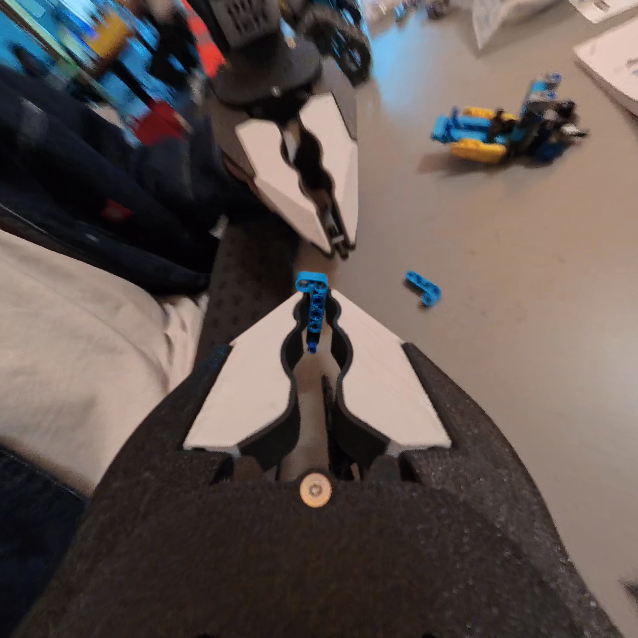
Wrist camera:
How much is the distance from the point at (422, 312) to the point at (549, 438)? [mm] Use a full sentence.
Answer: The Euclidean distance from the point at (422, 312) to the point at (549, 438) measures 99 millimeters.
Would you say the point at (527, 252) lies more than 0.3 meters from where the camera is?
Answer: no
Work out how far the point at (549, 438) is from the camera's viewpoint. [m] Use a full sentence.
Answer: From the lens, the point at (549, 438) is about 0.142 meters away.
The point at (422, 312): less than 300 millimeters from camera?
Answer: yes
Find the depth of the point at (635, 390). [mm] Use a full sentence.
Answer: The point at (635, 390) sits 135 millimeters from the camera.
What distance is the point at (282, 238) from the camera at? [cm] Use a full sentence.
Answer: The camera sees the point at (282, 238) at a depth of 27.5 centimeters.
